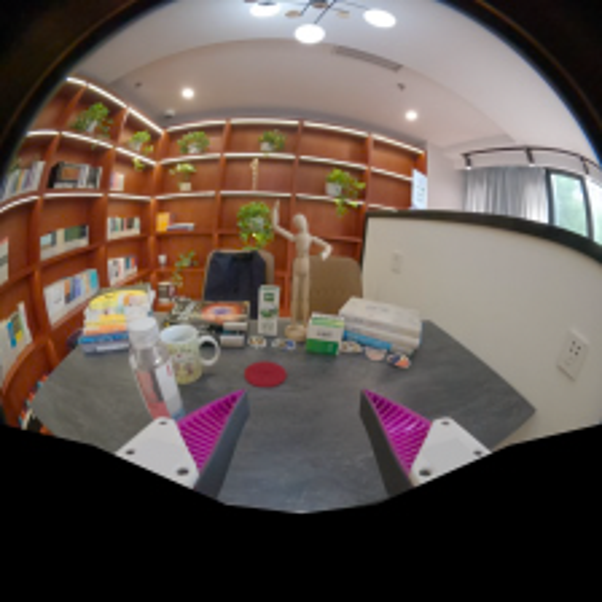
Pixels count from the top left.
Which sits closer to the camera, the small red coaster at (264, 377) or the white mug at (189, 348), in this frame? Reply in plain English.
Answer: From the camera's viewpoint, the closer of the small red coaster at (264, 377) and the white mug at (189, 348) is the white mug.
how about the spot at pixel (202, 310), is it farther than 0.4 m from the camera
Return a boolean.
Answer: True
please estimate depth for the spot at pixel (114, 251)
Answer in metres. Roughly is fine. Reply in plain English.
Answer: The spot at pixel (114, 251) is at a depth of 1.73 m.
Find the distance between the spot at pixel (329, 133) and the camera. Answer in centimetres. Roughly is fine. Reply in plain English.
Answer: The estimated depth of the spot at pixel (329, 133) from the camera is 217 cm.
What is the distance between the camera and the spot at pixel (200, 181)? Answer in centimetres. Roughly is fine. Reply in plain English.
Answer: The distance from the camera to the spot at pixel (200, 181) is 220 cm.
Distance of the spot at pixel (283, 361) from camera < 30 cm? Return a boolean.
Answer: False
